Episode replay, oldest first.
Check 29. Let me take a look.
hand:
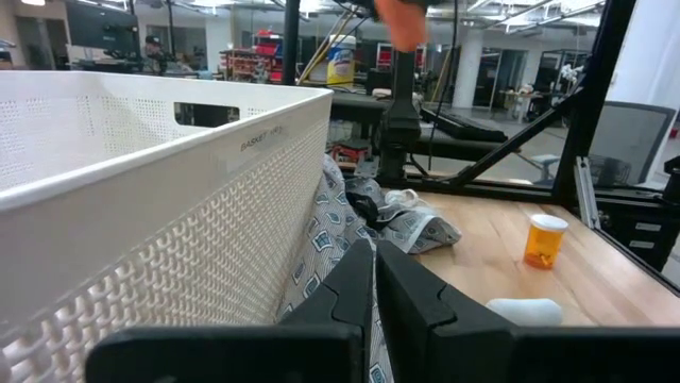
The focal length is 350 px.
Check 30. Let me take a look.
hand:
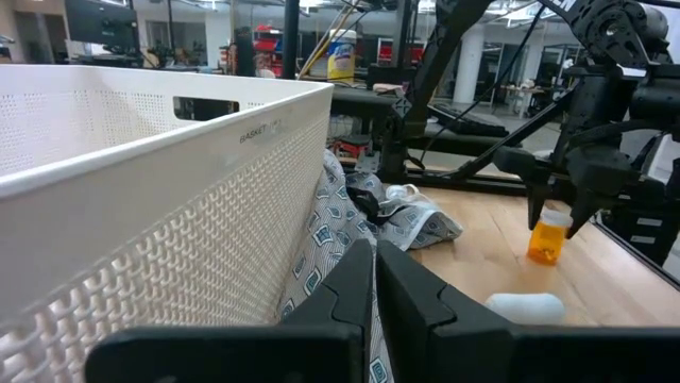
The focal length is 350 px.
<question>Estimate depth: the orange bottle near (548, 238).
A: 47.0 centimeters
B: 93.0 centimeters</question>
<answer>A</answer>
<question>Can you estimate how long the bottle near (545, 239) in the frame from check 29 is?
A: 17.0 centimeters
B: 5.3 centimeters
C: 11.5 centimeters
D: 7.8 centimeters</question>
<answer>D</answer>
